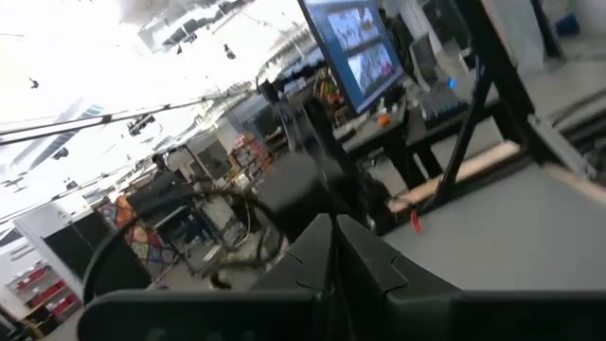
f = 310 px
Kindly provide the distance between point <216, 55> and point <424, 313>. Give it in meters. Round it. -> The 3D distance between point <216, 55> and point <424, 313> comes to 5.6 m.
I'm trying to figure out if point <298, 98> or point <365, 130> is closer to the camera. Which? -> Between point <298, 98> and point <365, 130>, the one closer to the camera is point <298, 98>.
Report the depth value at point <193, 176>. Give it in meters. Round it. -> Point <193, 176> lies at roughly 4.9 m from the camera.
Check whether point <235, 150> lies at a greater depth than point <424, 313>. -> Yep.
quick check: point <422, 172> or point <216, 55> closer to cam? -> Between point <422, 172> and point <216, 55>, the one that comes first in depth is point <422, 172>.
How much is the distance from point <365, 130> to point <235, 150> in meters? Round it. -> The Euclidean distance from point <365, 130> to point <235, 150> measures 4.3 m.
